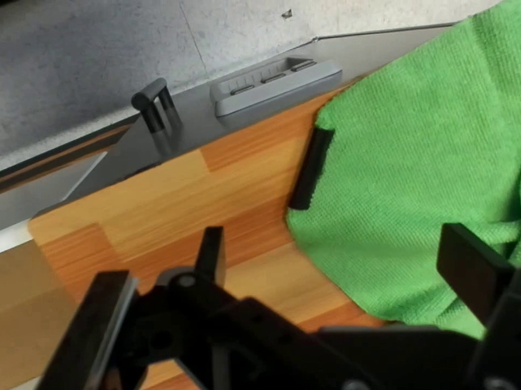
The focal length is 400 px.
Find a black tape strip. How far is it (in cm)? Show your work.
Pixel: (321, 140)
Endpoints: (297, 209), (324, 129)
Apparent size = √((324 − 297)² + (209 − 129)²) = 84 px
True size ≈ 5.1 cm
Distance = focal length × true size ÷ apparent size = 400 × 5.1 ÷ 84 = 24.3 cm
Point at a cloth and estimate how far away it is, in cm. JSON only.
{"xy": [480, 118], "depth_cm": 22.0}
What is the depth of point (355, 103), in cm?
22.7
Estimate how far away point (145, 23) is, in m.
0.725
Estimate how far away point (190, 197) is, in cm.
24.7
